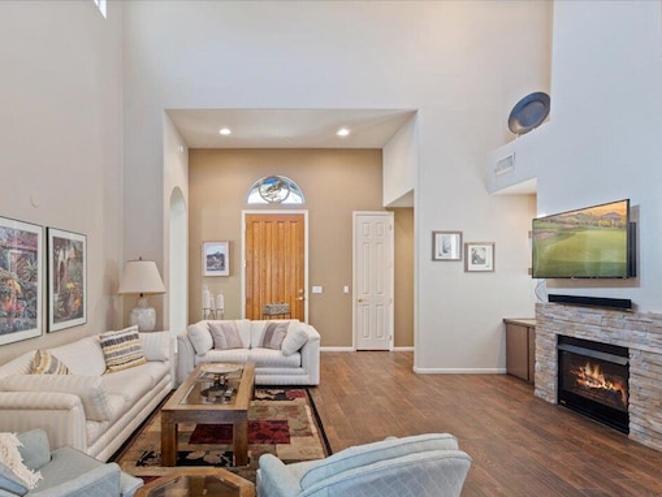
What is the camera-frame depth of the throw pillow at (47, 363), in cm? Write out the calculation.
Edges: (30, 368), (68, 369)
Real size across the view ≈ 29.5 cm
Size in the image = √((68 − 30)² + (369 − 368)²) = 38 px
Focal length ≈ 400 px
Depth = focal length × real size / size in the image = 400 × 29.5 / 38 = 310.5 cm
